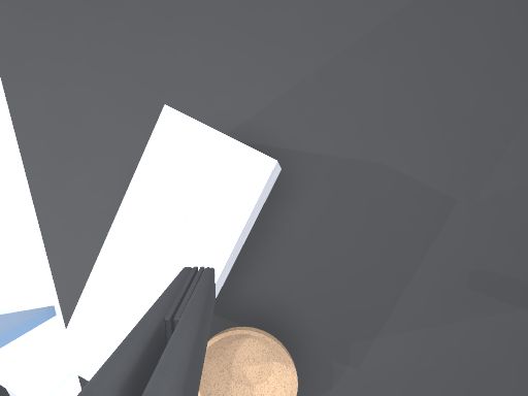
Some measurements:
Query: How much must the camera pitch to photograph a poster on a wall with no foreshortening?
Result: 83°
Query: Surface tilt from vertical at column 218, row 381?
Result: 52°
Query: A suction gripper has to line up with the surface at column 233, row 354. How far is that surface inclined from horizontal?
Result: 0°
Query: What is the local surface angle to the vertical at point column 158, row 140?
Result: 90°
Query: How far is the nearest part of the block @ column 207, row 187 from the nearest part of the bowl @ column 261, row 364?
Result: 1.6cm
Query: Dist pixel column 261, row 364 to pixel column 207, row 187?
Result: 23.6cm
